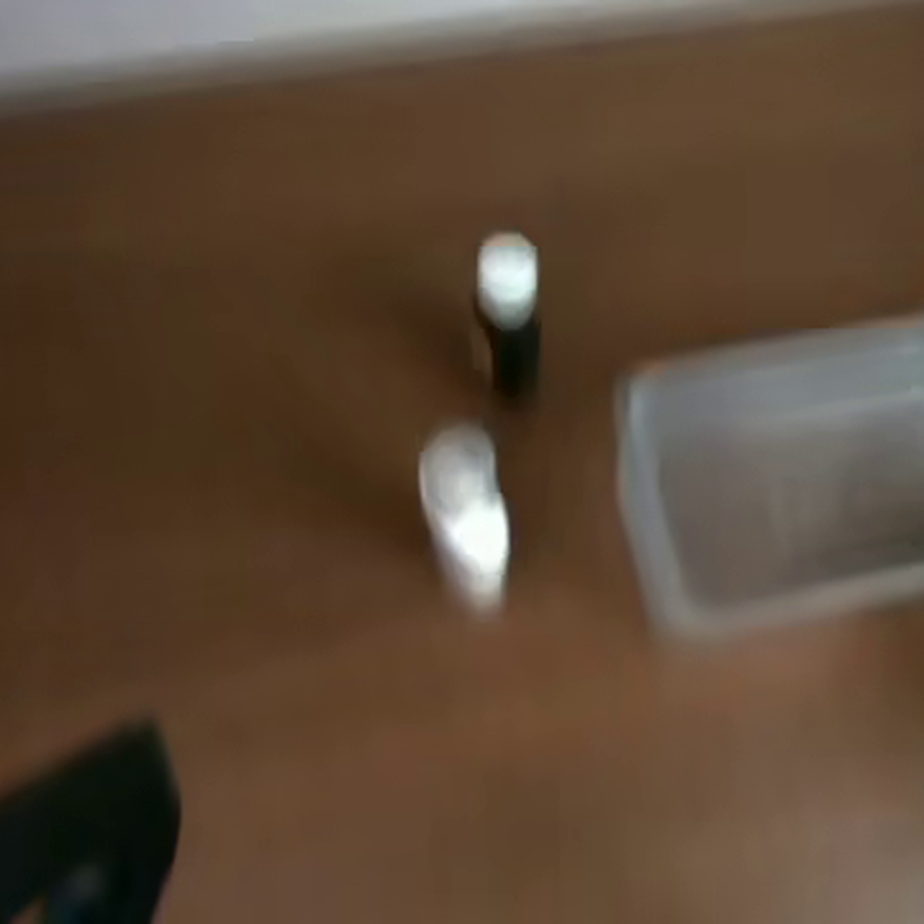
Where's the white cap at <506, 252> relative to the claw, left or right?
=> Left
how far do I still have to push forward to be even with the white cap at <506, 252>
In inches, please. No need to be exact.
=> 14 in
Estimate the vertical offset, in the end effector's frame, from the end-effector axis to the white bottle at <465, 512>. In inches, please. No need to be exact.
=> Down by 4 in
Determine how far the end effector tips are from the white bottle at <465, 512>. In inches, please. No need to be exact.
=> 11 in
